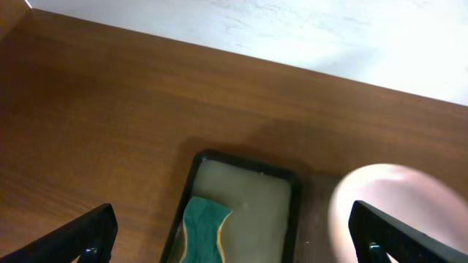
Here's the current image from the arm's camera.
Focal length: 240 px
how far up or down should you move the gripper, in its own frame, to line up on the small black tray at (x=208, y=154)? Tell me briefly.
Move the gripper 15 cm down.

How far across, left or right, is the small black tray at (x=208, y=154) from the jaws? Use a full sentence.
With respect to the gripper tips, the lateral displacement of the small black tray is 5 cm left.

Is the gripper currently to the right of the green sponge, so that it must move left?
Yes

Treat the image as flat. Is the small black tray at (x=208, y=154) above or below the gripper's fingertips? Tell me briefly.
In the image, the small black tray at (x=208, y=154) is above the gripper's fingertips.

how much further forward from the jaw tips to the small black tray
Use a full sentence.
The fingertips would draw level with the small black tray after a forward move of 30 cm.

